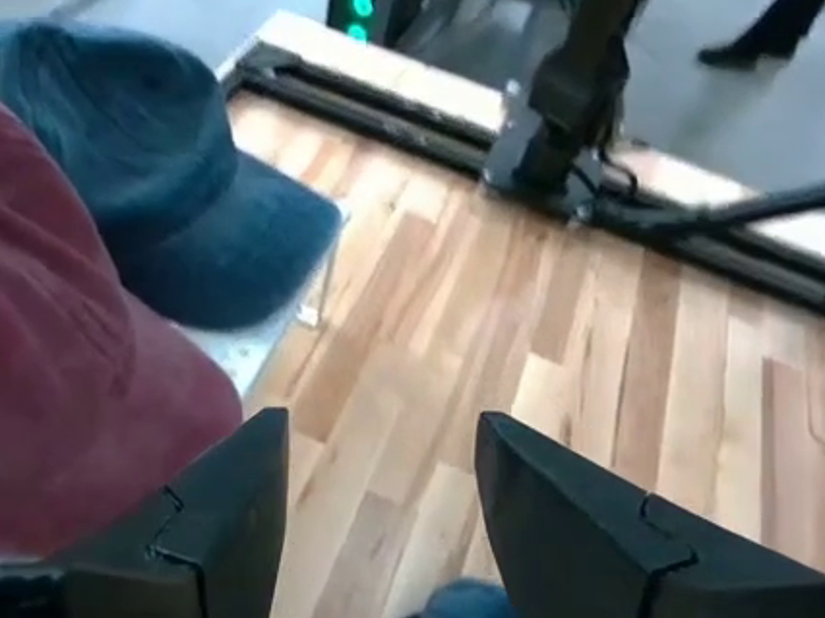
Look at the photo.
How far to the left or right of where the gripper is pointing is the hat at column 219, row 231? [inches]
From here, 3.1 inches left.

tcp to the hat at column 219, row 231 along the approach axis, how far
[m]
Something like 0.290 meters.

